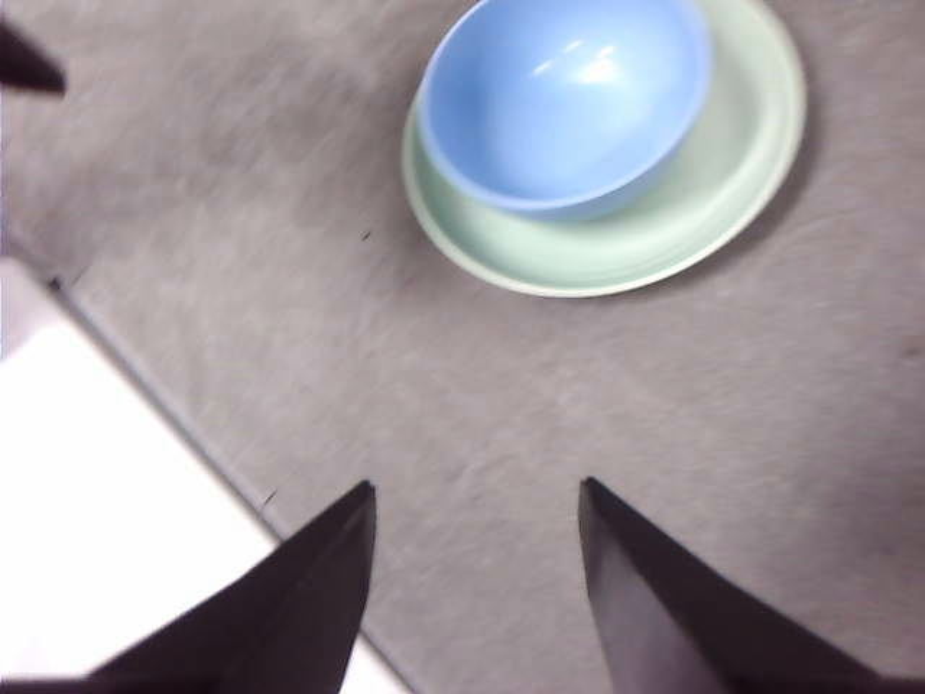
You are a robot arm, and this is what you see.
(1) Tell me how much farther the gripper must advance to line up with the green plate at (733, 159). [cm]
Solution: Approximately 22.2 centimeters.
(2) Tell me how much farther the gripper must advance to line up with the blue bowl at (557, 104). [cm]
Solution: Approximately 28.0 centimeters.
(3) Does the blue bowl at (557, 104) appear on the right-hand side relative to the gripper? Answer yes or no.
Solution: Yes.
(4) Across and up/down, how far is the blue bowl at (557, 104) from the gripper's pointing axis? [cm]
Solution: Move the gripper 4.6 centimeters right and 6.5 centimeters up.
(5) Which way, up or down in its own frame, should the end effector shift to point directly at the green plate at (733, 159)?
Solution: It's up.
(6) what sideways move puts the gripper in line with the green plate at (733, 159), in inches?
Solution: Looks like 4.9 inches right.
